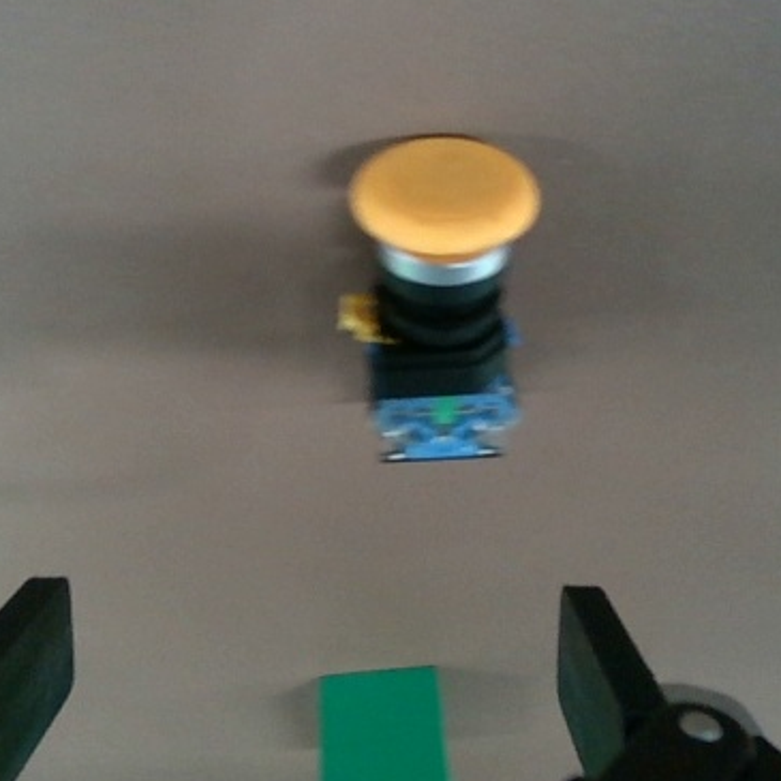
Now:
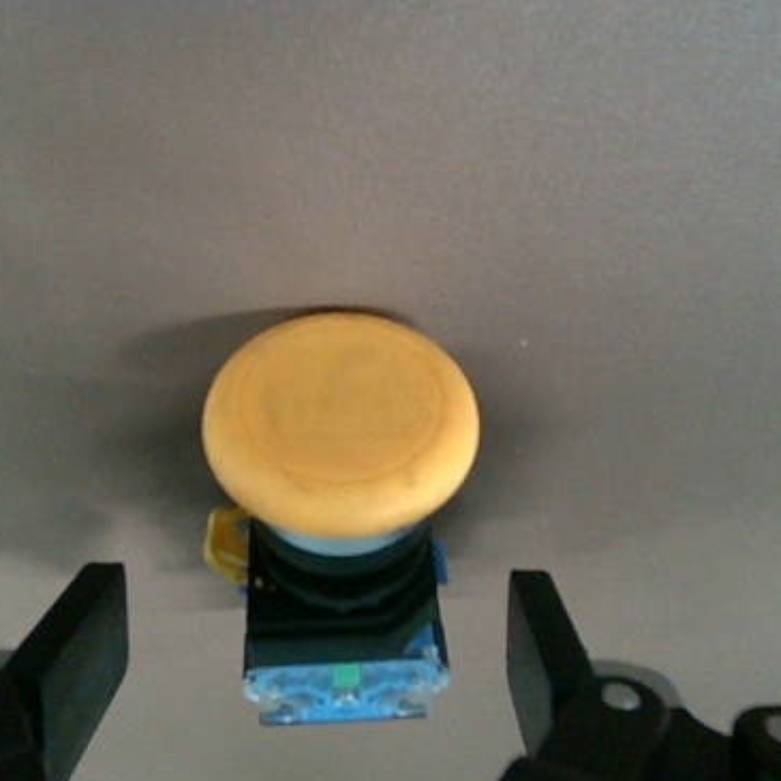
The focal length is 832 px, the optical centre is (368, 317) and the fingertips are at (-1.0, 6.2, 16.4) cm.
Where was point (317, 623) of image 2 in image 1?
[423, 357]
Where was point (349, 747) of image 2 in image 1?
[446, 493]
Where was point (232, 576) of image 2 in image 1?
[368, 337]
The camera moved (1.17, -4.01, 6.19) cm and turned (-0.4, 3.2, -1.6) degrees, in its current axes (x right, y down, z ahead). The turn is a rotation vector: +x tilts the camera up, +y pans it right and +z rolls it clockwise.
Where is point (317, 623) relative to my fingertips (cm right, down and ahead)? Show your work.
Same point in image 1: (423, 357)
Lens distortion: small
Without the rotation = (423, 357) rotated by (0.4, -3.2, 1.6) degrees = (375, 352)
Shift in y = 352 − 623 = -271 px
Pixels from centre = 352 − 317 = 35 px
Depth = (focal length × move down − pixels from centre × move ahead) / shift = (832 × (-4.01) − 35 × 6.19) / (-271) = (-3336.32 − 216.65) / (-271) = -3552.97 / (-271) = 13.1 cm
Right of the camera = (x − centre x) × depth / focal length = (317 − 368) × 13.1 / 832 = -0.8 cm
Down from the camera = (y − centre y) × depth / focal length = (623 − 317) × 13.1 / 832 = 4.8 cm
From the fingertips = (right, down, depth) − fingertips = (-0.8, 4.8, 13.1) − (-1.0, 6.2, 16.4) = (0.2, -1.4, -3.3) cm
Between the fingers? maybe
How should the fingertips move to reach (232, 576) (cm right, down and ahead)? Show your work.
Same point in image 1: (368, 337)
Lens distortion: small
Without the rotation = (368, 337) rotated by (0.4, -3.2, 1.6) degrees = (321, 331)
Shift in y = 331 − 576 = -245 px
Pixels from centre = 331 − 317 = 14 px
Depth = (focal length × move down − pixels from centre × move ahead) / shift = (832 × (-4.01) − 14 × 6.19) / (-245) = (-3336.32 − 86.66) / (-245) = -3422.98 / (-245) = 14.0 cm
Right of the camera = (x − centre x) × depth / focal length = (232 − 368) × 14.0 / 832 = -2.3 cm
Down from the camera = (y − centre y) × depth / focal length = (576 − 317) × 14.0 / 832 = 4.4 cm
From the fingertips = (right, down, depth) − fingertips = (-2.3, 4.4, 14.0) − (-1.0, 6.2, 16.4) = (-1.3, -1.8, -2.4) cm
Between the fingers? no
